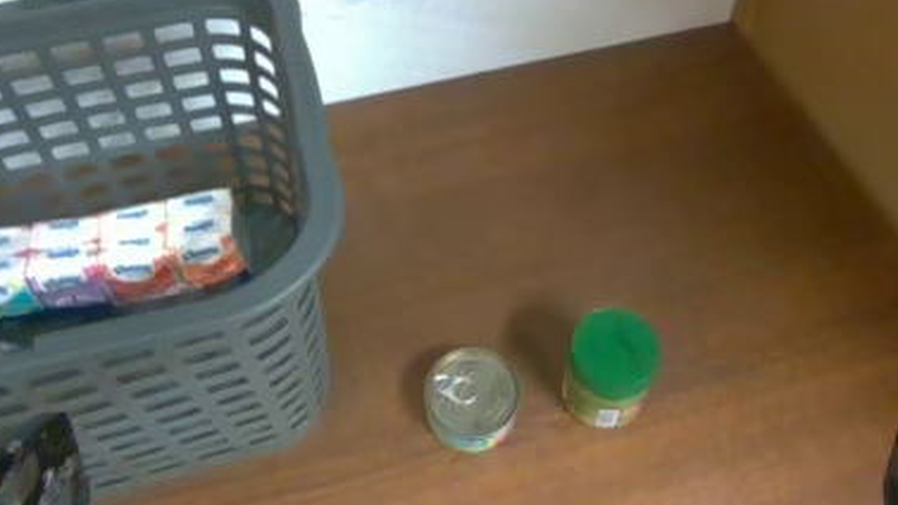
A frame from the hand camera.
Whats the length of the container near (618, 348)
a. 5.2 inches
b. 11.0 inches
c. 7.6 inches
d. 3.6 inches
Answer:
d. 3.6 inches
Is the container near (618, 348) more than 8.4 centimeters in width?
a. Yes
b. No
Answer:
b. No
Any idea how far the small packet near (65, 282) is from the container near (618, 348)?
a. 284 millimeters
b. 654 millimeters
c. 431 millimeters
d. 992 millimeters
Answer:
c. 431 millimeters
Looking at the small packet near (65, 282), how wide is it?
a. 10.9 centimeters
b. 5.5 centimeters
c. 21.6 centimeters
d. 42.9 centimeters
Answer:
b. 5.5 centimeters
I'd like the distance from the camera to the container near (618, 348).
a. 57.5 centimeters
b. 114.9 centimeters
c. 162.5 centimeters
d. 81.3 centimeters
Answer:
a. 57.5 centimeters
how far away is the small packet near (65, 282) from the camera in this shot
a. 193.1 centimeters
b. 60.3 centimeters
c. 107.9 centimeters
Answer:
b. 60.3 centimeters
